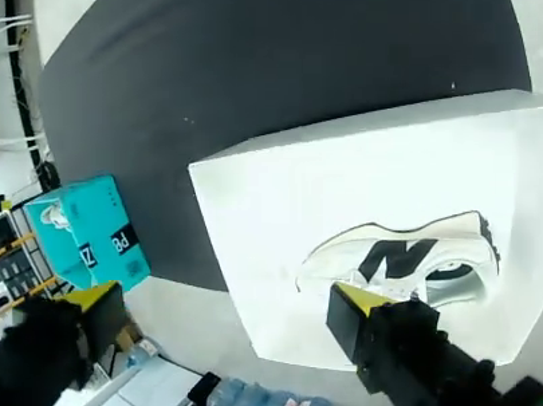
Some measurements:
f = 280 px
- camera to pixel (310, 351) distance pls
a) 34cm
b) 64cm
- a
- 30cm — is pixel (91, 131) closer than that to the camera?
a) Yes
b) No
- b
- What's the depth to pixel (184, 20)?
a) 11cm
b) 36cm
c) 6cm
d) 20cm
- b
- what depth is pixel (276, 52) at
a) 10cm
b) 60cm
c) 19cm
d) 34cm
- d
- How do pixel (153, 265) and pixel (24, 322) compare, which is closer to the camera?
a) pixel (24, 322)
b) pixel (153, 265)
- a
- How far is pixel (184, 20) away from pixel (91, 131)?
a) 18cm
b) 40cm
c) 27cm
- b
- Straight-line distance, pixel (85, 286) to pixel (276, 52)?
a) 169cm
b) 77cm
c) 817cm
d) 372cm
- b
